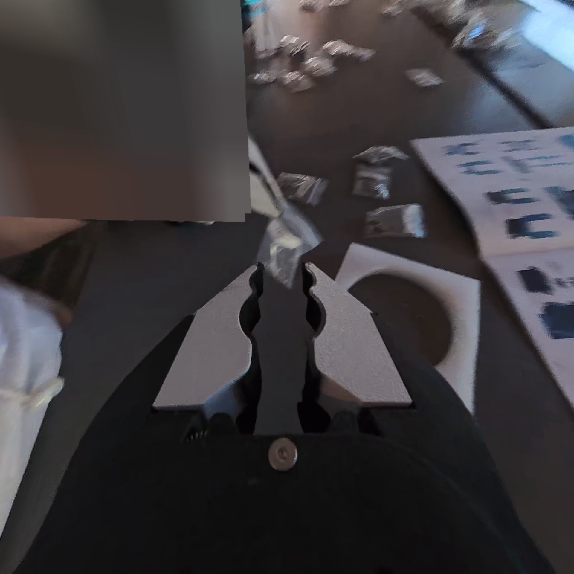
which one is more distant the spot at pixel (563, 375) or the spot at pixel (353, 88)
The spot at pixel (353, 88).

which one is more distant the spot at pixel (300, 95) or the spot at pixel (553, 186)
The spot at pixel (300, 95).

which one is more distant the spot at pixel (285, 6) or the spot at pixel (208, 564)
The spot at pixel (285, 6).

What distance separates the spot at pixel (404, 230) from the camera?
25.4 centimetres.

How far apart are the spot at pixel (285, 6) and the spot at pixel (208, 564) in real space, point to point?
99.6 centimetres.

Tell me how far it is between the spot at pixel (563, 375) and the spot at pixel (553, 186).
22.1 centimetres.

